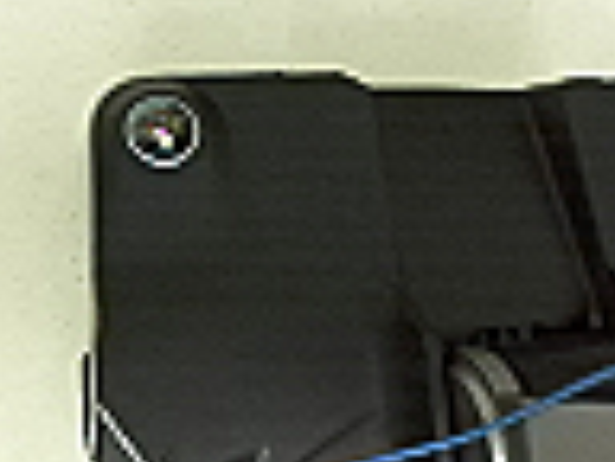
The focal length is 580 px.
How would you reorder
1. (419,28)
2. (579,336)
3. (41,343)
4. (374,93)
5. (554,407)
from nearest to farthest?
(554,407) < (579,336) < (374,93) < (41,343) < (419,28)

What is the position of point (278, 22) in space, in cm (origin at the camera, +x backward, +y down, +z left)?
(-80.6, -28.7, 3.8)

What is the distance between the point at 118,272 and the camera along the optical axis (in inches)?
16.84

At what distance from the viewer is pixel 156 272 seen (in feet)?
1.415

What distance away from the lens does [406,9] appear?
85.3 cm

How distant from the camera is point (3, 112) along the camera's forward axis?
72.2 centimetres

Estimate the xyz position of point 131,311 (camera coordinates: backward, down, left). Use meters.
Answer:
(-0.423, 0.057, 0.124)

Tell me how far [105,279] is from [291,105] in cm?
19.5

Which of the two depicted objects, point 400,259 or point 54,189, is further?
point 54,189

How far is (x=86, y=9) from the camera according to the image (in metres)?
0.757

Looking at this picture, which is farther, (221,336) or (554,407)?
(221,336)

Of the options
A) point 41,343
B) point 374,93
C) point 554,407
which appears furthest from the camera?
point 41,343

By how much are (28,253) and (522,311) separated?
54.6 cm

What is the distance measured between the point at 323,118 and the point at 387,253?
12.3 cm

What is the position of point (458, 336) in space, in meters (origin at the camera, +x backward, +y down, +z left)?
(-0.466, 0.086, -0.123)

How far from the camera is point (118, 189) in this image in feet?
1.441

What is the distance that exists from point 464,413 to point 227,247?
0.206m

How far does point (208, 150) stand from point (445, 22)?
55.5cm

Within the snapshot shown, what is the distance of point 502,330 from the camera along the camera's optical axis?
0.475 meters

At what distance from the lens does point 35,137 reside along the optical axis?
722 millimetres

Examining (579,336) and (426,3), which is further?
(426,3)

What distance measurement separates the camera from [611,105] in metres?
0.538

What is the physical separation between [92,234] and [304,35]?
19.32 inches
